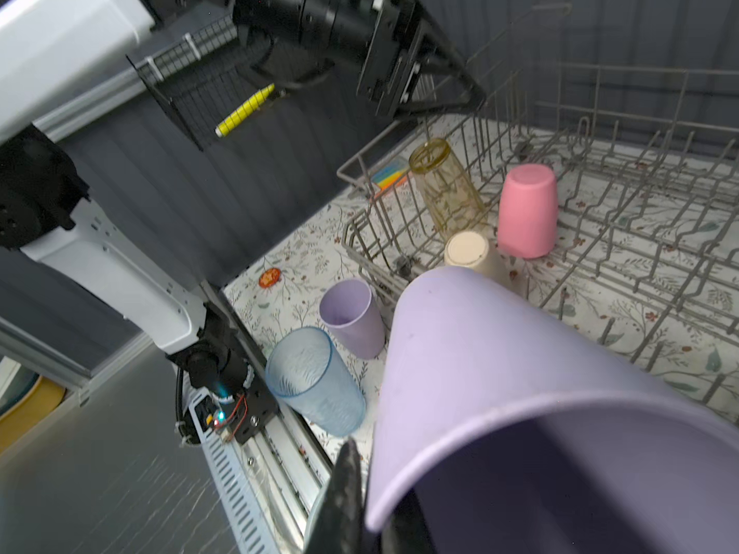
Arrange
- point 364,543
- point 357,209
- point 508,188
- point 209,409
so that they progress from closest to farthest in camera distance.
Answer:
point 364,543
point 508,188
point 209,409
point 357,209

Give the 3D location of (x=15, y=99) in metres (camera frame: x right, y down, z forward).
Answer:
(-0.273, -0.128, 0.266)

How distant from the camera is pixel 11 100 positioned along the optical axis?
0.265 metres

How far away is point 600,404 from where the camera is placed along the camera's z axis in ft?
0.193

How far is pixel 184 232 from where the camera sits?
0.737 m

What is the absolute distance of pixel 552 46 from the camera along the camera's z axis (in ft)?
2.131

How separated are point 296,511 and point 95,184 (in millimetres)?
603

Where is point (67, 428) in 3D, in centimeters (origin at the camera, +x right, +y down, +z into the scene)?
(-55.4, 26.0, 65.5)

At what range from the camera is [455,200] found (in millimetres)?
500

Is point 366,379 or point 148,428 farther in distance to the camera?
point 148,428

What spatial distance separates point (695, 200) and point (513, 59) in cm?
42.8

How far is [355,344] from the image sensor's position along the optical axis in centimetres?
48.8

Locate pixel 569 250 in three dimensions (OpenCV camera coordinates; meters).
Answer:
(0.307, -0.039, 0.531)

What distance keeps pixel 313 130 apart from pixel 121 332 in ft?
1.928

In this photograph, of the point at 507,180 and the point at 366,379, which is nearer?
the point at 507,180

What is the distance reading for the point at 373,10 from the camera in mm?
269

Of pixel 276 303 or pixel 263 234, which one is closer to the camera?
pixel 276 303

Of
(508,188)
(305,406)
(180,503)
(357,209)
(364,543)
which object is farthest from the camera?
(357,209)

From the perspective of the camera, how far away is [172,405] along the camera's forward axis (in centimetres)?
60.8

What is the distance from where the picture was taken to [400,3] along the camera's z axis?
263 millimetres

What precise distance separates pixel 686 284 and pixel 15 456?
1.102 m

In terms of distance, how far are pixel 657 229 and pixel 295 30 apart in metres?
0.542

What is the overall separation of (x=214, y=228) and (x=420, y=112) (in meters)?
0.624
